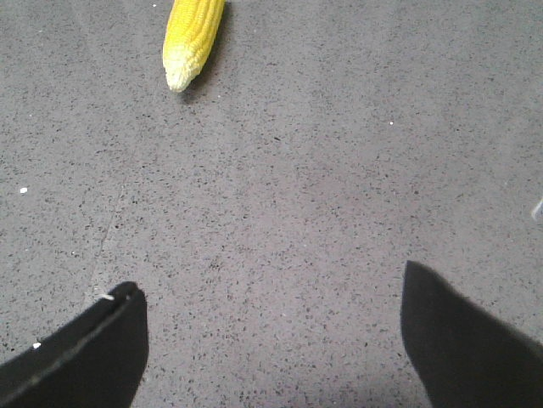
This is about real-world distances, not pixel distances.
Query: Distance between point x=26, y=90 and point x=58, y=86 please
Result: Straight line: 3.0 cm.
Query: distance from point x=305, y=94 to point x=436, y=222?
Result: Just about 17.6 cm.
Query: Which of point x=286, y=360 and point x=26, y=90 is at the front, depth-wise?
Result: Point x=286, y=360 is closer to the camera.
